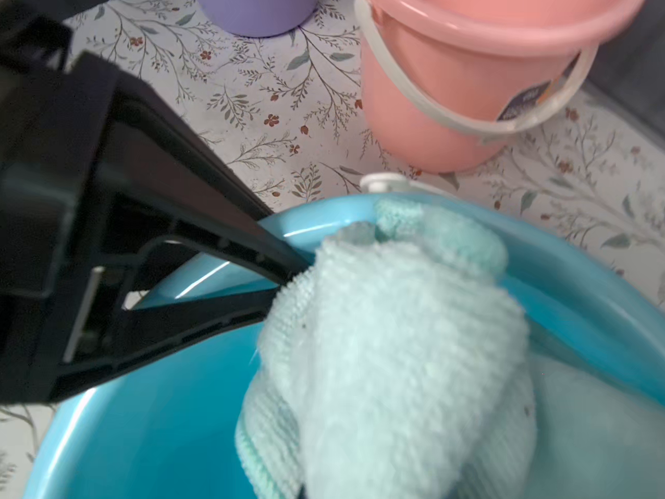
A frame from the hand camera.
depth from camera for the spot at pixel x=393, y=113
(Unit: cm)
31.0 centimetres
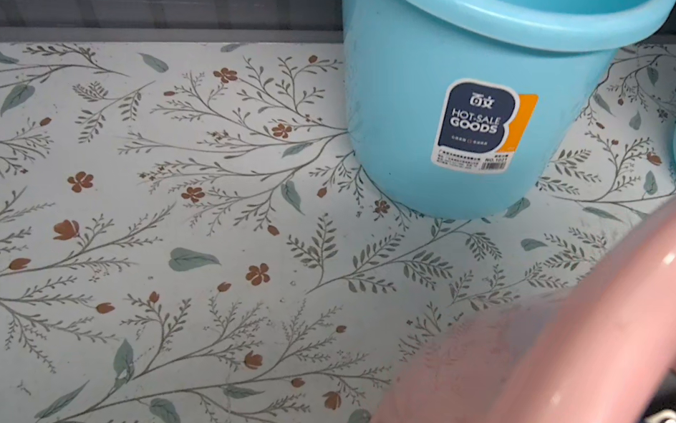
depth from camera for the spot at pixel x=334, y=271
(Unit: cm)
35.3 centimetres
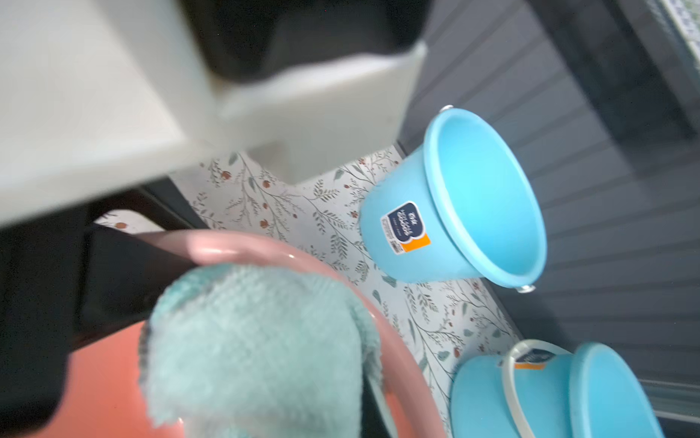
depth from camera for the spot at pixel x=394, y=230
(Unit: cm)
34.3 centimetres
